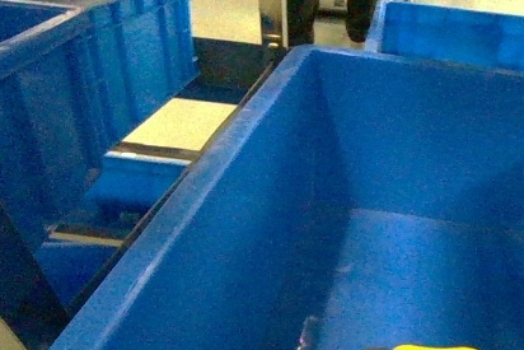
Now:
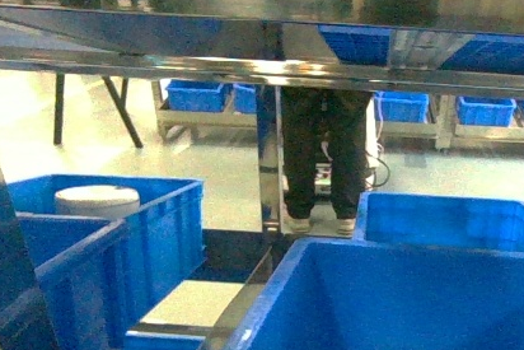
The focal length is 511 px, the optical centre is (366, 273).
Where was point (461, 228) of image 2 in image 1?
[491, 53]
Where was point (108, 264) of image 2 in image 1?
[72, 64]
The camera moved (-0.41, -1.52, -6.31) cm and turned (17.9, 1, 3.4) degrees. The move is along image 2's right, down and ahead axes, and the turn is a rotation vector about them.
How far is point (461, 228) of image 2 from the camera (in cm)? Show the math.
Match in image 1: (491, 53)
Lens distortion: small
Without the rotation = (491, 53) rotated by (-17.9, -1, -3.4) degrees = (464, 219)
Shift in y = 219 - 228 = -9 px, too small to triangulate
Depth ~ 102.9 cm
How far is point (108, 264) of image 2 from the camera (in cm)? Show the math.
Match in image 1: (72, 64)
Lens distortion: small
Without the rotation = (72, 64) rotated by (-17.9, -1, -3.4) degrees = (74, 250)
Shift in x = 74 - 108 = -34 px
Pixels from centre = 74 - 366 = -292 px
Depth = (focal length * move right - pixels from centre * move ahead) / shift = (511 * (-0.41) - (-292) * (-6.31)) / (-34) = (-209.51 - 1842.52) / (-34) = -2052.03 / (-34) = 60.4 cm
